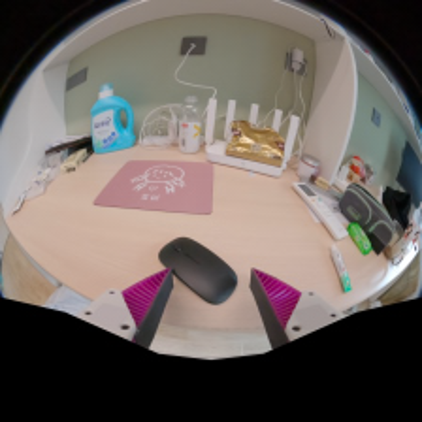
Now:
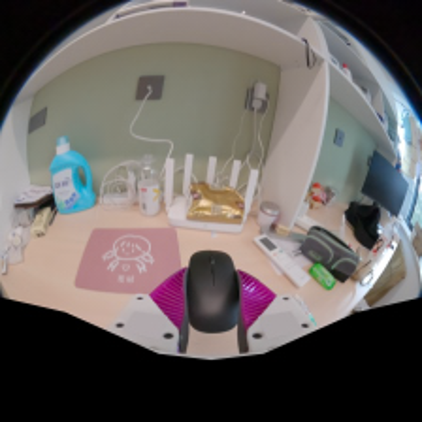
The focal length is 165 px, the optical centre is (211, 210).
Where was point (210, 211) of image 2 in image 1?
[249, 149]
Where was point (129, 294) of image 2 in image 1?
[149, 211]
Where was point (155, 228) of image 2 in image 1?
[191, 162]
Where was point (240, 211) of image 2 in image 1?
[279, 152]
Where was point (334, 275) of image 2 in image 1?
[371, 241]
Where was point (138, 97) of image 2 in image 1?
[182, 52]
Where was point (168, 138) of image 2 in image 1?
[211, 86]
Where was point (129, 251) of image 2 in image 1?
[160, 176]
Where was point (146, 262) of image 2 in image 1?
[175, 185]
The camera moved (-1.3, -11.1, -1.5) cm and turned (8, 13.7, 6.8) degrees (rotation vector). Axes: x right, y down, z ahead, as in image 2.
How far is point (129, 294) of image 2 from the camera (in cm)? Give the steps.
Same point in image 1: (149, 211)
Lens distortion: too large to triangulate
Estimated depth ≈ 26.7 cm
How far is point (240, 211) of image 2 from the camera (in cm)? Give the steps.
Same point in image 1: (279, 152)
Lens distortion: too large to triangulate
Estimated depth ≈ 44.5 cm
